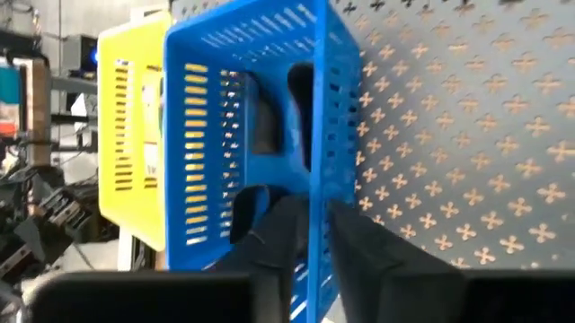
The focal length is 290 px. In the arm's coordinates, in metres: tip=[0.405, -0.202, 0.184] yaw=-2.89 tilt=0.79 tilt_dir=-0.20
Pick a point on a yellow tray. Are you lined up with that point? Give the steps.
Yellow tray: pixel (130, 43)
Going straight down, the gripper lands at: (314, 209)
Gap right in the picture: about -0.192 m
Gap up in the picture: about 0.107 m
Picture right, in the arm's axes = (cos(yaw), sin(yaw)) = (cos(-2.89), sin(-2.89)) = (-0.969, -0.249)
Picture up, in the arm's axes = (-sin(yaw), cos(yaw)) = (0.249, -0.969)
Move = gap right * picture right + gap up * picture up = -0.192 * (-0.969, -0.249) + 0.107 * (0.249, -0.969) = (0.213, -0.056) m
Goal = tip + move = (0.405, -0.202) + (0.213, -0.056) = (0.618, -0.258) m
Distance to move = sqrt(0.213^2 + (-0.056)^2) = 0.220 m
Lined up (within 0.02 m)? 0.220 >= 0.02, so no
